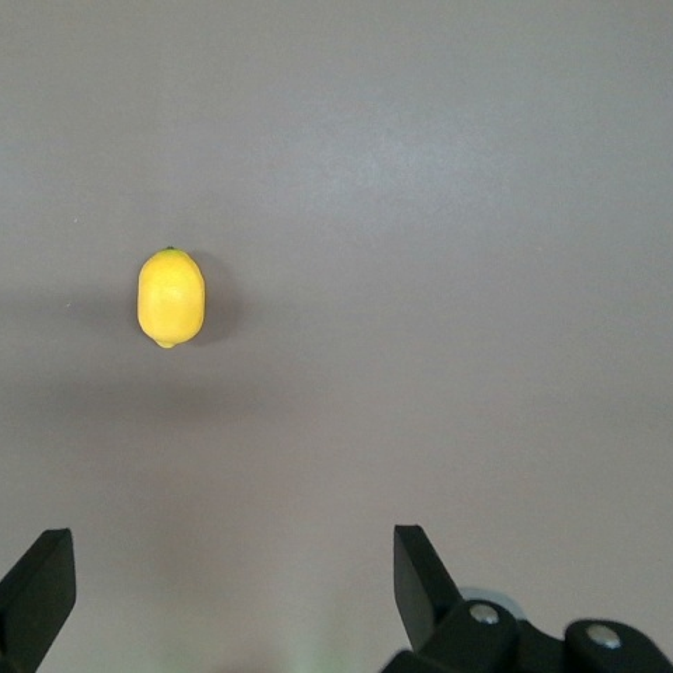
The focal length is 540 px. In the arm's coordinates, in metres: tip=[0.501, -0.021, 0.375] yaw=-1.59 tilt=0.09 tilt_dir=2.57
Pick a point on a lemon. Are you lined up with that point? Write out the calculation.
Lemon: at (171, 281)
Where the gripper would land: (273, 324)
Offset right in the picture ≈ -0.087 m
Offset up in the picture ≈ 0.048 m
Picture right, in the arm's axes = (cos(yaw), sin(yaw)) = (cos(-1.59), sin(-1.59)) = (-0.019, -1.000)
Picture up, in the arm's axes = (-sin(yaw), cos(yaw)) = (1.000, -0.019)
Move = offset right × picture right + offset up × picture up = -0.087 × (-0.019, -1.000) + 0.048 × (1.000, -0.019) = (0.050, 0.086) m
Goal = tip + move = (0.501, -0.021) + (0.050, 0.086) = (0.551, 0.065) m
Length of the move = √(0.050² + 0.086²) = 0.099 m
Lined up (within 0.02 m)? 0.099 ≥ 0.02, so no
